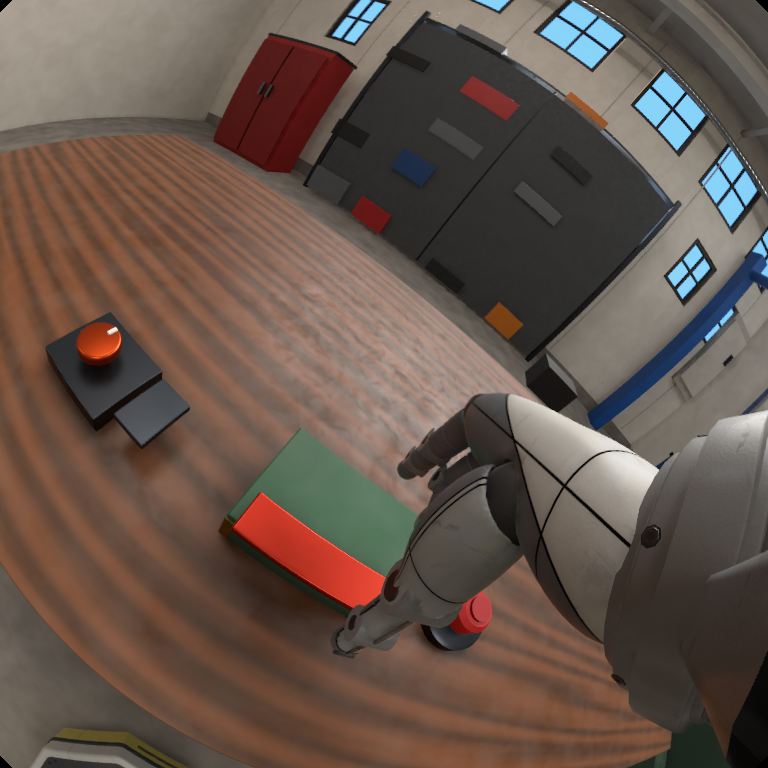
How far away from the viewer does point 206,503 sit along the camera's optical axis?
0.265 metres

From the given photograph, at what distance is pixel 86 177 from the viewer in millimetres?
408

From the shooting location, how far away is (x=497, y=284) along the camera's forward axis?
3900 mm

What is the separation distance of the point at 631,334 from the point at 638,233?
68.21 inches

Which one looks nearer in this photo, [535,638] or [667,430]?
[535,638]

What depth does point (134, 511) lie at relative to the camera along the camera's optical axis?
0.215 m

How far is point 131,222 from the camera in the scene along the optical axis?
1.389ft

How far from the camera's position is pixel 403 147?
3358 mm

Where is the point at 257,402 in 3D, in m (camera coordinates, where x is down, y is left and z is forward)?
(0.023, 0.156, 0.377)

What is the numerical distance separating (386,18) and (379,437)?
20.022 feet

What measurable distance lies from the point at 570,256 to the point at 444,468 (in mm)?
4274

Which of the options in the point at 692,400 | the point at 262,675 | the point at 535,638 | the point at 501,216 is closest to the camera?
the point at 262,675

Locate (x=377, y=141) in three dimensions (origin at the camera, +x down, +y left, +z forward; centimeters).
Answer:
(-318.5, 8.5, 340.2)

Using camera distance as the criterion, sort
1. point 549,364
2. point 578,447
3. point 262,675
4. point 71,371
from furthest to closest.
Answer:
point 549,364 > point 71,371 > point 262,675 > point 578,447

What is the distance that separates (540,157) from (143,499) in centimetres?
441.7

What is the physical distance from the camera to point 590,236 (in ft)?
10.311

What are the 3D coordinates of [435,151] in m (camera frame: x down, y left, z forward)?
(-2.910, -0.645, 3.273)

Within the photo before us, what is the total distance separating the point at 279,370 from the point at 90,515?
304 mm

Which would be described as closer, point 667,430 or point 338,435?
point 338,435

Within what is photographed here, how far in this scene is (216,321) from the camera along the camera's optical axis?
1.365 feet

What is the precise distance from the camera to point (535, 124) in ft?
8.782

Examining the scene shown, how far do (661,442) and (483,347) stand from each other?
404.6cm

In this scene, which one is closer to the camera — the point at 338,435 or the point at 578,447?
the point at 578,447
